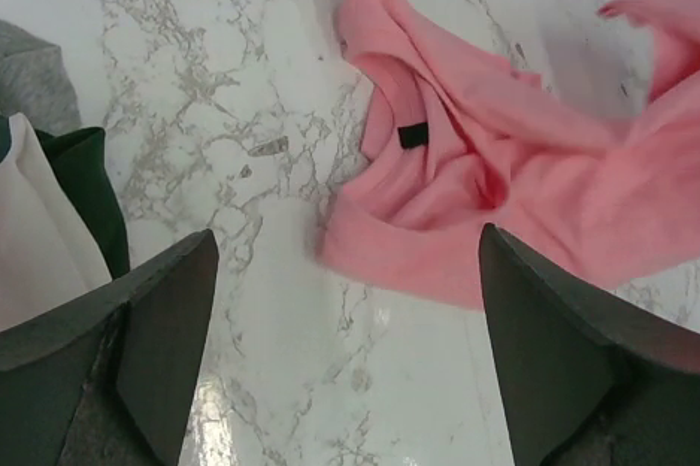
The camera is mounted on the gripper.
the pink cloth at [620, 200] offset from gripper (L/R) = Right: 180 mm.
the pink cloth at [620, 200] depth estimate = 387 mm.
